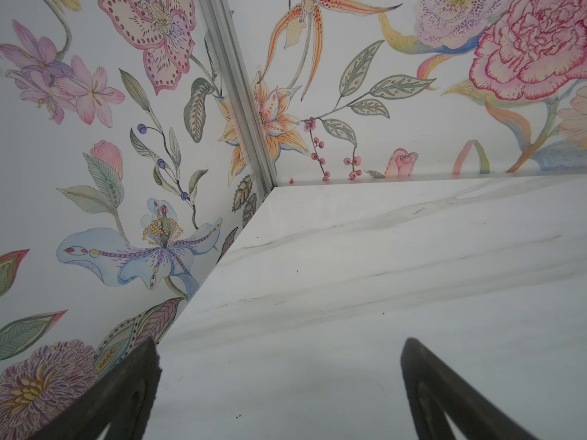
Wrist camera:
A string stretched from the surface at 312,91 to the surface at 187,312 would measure 38.0 cm.
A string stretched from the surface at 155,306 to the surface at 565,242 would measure 47.7 cm.
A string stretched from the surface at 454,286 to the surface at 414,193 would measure 16.8 cm.
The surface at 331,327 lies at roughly 24.0 cm from the camera.
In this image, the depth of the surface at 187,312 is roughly 29.7 cm.
